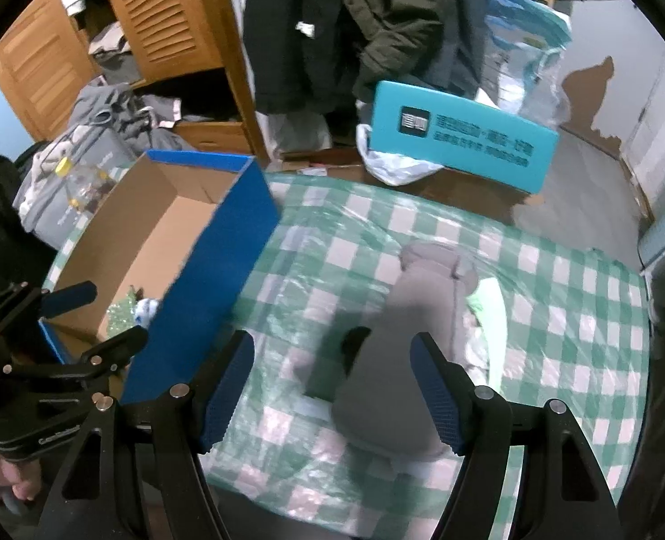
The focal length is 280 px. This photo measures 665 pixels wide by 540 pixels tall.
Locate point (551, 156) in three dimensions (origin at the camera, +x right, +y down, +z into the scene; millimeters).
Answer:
(392, -201, 346)

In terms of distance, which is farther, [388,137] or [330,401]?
[388,137]

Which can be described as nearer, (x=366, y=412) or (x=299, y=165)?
(x=366, y=412)

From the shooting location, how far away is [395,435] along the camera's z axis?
187 mm

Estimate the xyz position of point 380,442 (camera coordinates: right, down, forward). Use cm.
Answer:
(3.8, 13.6, 18.5)

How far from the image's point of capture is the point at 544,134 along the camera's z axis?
32.7cm

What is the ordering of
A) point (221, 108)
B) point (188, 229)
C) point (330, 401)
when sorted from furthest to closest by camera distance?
point (221, 108), point (188, 229), point (330, 401)

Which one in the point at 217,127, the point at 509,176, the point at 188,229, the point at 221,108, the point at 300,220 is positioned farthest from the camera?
the point at 221,108

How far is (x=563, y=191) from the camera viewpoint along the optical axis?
2.568ft

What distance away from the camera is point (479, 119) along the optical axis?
1.184 ft

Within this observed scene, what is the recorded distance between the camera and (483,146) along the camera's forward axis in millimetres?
389

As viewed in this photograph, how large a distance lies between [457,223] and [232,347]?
30.8 centimetres

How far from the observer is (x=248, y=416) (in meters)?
0.242

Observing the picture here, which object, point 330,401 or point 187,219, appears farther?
point 187,219

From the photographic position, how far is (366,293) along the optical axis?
0.995 ft

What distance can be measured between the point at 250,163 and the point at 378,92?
28.4 centimetres

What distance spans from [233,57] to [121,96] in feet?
1.425

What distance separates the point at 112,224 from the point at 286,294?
284mm

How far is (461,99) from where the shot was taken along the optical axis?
34.9 cm

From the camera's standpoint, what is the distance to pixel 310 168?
691 mm

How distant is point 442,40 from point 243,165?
15.31 inches

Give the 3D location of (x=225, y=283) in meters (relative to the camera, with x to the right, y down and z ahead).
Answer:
(-0.113, 0.014, 0.277)

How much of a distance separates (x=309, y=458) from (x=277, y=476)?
0.126 ft
